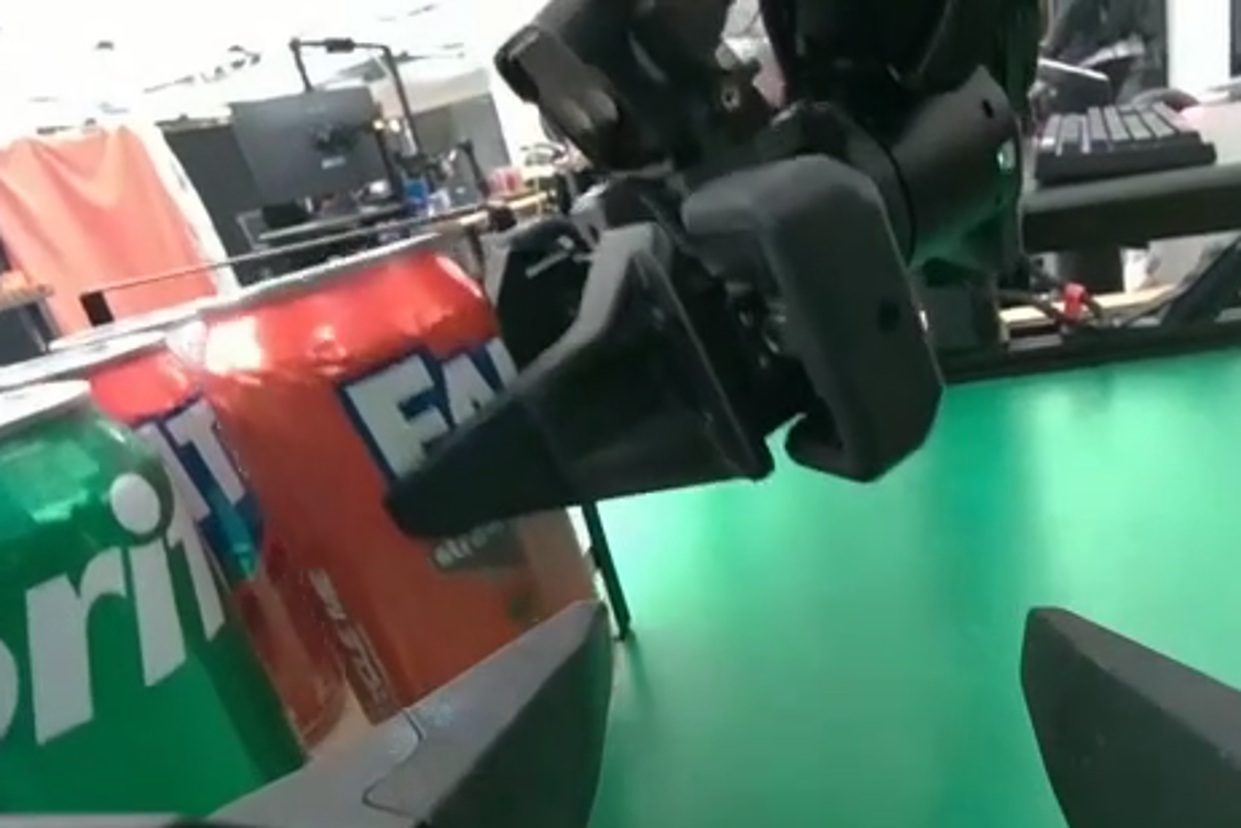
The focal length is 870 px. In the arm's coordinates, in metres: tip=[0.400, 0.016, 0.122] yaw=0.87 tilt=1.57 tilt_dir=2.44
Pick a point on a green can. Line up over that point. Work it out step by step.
Green can: pixel (73, 692)
Spot straight below the gripper: below the image
Gap right in the image ≈ -0.126 m
Gap up in the image ≈ 0.028 m
Image right, in the arm's axes = (cos(yaw), sin(yaw)) = (cos(0.87), sin(0.87)) = (0.645, 0.764)
Image up, in the arm's axes = (-sin(yaw), cos(yaw)) = (-0.764, 0.645)
Move = gap right × image right + gap up × image up = -0.126 × (0.645, 0.764) + 0.028 × (-0.764, 0.645) = (-0.103, -0.078) m
Goal = tip + move = (0.400, 0.016) + (-0.103, -0.078) = (0.297, -0.062) m
Distance to move = √((-0.103)² + (-0.078)²) = 0.129 m
Lined up to begin with (within 0.02 m)? 0.129 ≥ 0.02, so no
